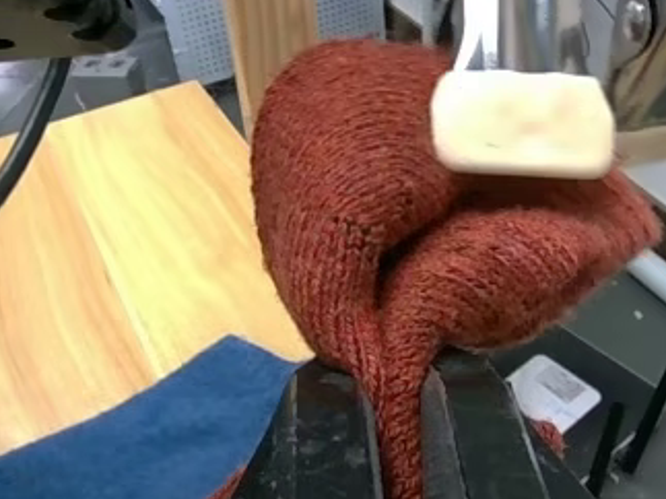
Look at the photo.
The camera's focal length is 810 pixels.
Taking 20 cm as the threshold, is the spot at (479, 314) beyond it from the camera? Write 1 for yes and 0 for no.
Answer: 0
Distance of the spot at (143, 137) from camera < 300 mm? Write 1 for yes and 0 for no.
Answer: 0
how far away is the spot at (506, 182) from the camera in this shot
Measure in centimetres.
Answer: 9.6
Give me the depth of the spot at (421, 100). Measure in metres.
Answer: 0.098
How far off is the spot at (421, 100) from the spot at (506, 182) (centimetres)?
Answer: 1.4
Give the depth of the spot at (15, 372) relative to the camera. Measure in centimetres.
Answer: 34.2
